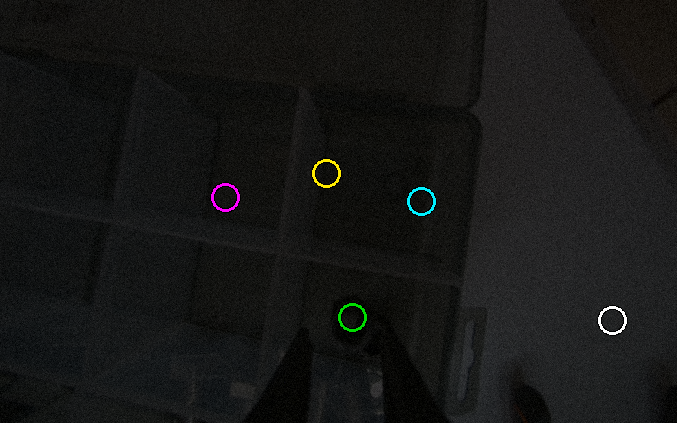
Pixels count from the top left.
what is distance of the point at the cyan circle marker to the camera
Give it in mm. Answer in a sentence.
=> The distance from the camera to the point at the cyan circle marker is 143 mm.
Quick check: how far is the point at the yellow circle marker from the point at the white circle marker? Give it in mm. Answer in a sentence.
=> The distance of the point at the yellow circle marker from the point at the white circle marker is about 183 mm.
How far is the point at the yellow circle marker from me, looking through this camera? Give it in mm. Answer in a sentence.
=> Looking through the camera, the point at the yellow circle marker is about 148 mm away.
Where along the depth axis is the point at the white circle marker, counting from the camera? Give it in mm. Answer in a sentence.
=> Relative to the camera, the point at the white circle marker sits at a depth of 135 mm.
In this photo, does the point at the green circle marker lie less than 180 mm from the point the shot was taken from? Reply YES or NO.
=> YES.
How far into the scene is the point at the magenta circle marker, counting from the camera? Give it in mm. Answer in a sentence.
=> The camera is separated from the point at the magenta circle marker by 153 mm.
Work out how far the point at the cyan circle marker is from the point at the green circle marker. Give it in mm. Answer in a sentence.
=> The straight-line distance between the point at the cyan circle marker and the point at the green circle marker is 77 mm.
